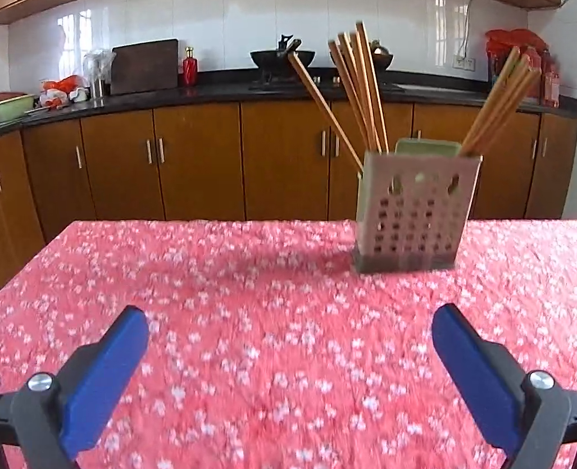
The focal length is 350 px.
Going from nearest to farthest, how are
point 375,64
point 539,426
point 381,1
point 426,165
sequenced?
1. point 539,426
2. point 426,165
3. point 375,64
4. point 381,1

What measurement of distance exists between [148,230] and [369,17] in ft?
5.928

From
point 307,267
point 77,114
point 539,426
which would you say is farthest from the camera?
point 77,114

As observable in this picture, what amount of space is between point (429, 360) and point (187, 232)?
0.351 meters

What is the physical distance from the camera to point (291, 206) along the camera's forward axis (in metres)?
1.532

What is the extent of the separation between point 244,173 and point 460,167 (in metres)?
1.199

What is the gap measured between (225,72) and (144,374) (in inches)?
71.16

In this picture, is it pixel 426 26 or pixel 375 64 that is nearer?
pixel 375 64

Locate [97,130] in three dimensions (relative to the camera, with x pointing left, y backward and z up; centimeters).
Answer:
(84.5, -130.6, 44.9)

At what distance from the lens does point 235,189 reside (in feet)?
4.851

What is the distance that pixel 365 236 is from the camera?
367mm

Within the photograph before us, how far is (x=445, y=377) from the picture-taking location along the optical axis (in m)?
0.240

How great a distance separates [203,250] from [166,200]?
3.781 ft

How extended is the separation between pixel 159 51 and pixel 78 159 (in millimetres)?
752

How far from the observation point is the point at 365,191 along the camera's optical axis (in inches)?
13.82

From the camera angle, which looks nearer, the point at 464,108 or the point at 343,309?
the point at 343,309

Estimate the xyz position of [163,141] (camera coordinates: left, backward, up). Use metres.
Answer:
(0.531, -1.356, 0.389)

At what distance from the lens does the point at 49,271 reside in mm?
369

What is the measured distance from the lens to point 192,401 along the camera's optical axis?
22.8 centimetres

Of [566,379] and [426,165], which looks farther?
[426,165]

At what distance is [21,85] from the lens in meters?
1.634

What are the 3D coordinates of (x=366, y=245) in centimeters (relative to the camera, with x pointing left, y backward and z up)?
(-8.5, -37.1, -1.2)

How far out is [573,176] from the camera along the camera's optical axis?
1.513m
